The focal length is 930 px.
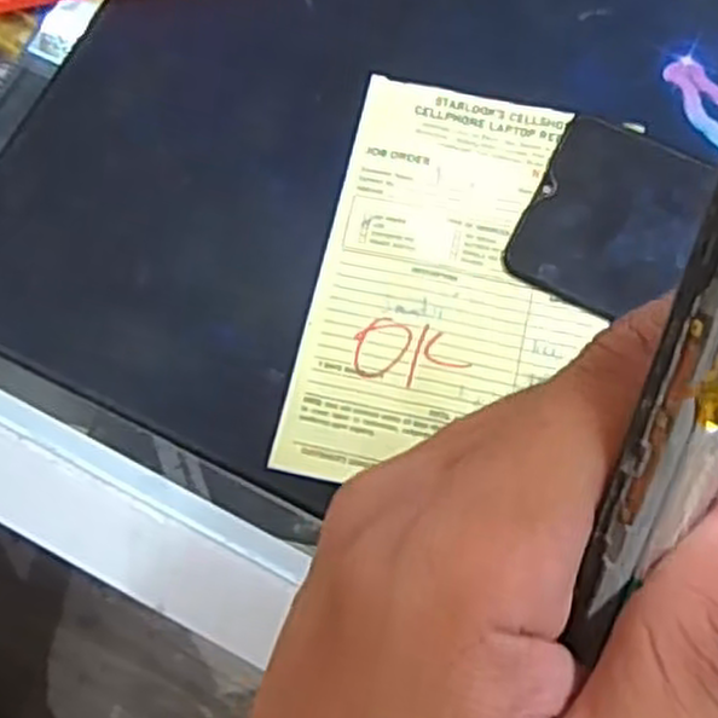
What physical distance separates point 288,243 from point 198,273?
0.035 meters

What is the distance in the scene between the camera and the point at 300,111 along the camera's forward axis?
1.153 feet

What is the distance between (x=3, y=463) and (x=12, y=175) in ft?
0.358

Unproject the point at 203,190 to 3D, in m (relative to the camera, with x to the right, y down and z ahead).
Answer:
(-0.058, -0.064, 0.347)

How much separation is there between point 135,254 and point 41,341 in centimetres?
4.5

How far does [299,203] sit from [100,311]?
8.2cm

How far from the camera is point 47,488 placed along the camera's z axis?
327 millimetres

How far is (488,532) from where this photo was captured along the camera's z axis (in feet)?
0.411

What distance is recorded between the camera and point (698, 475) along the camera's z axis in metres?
0.122

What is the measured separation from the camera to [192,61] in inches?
14.31

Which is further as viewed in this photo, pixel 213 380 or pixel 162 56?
pixel 162 56

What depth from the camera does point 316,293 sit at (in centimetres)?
33.5

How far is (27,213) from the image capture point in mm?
349

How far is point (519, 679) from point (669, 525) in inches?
1.17

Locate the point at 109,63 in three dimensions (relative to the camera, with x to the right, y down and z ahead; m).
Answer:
(-0.098, -0.117, 0.364)

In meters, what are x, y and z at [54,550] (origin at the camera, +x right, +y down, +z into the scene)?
(-0.102, 0.064, 0.321)

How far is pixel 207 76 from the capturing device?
36.1 cm

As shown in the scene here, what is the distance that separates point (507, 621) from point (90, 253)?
259 mm

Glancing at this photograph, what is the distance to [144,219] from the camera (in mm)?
346
